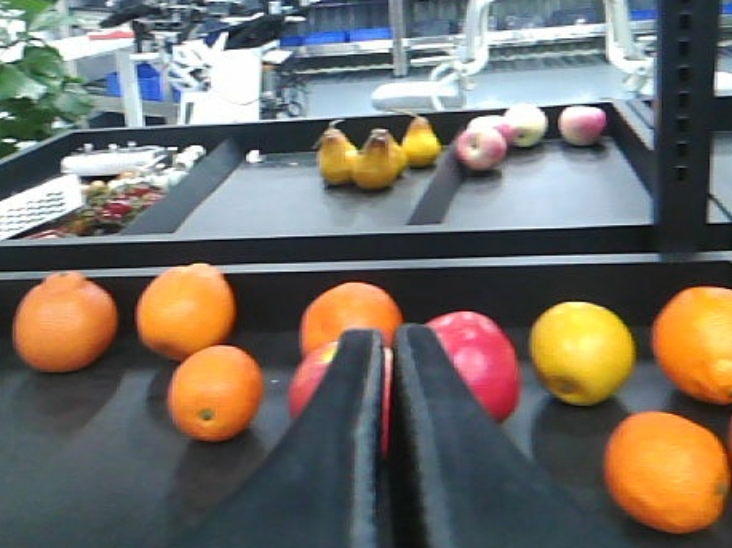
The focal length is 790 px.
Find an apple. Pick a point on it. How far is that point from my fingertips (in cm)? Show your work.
Where the fingertips would meet: at (385, 386), depth ≈ 12.0 cm
Apple: at (478, 349), depth ≈ 60.1 cm
Ahead = object depth - fingertip depth = 60.1 - 12.0 = 48.1 cm
Right of the fingertips ≈ 7.1 cm
Down from the fingertips ≈ 9.2 cm
Total distance = √(ahead² + right² + down²) = √(48.1² + 7.1² + 9.2²) = 49.5 cm
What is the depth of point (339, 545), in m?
0.064
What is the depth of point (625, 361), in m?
0.642
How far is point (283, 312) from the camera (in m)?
0.835
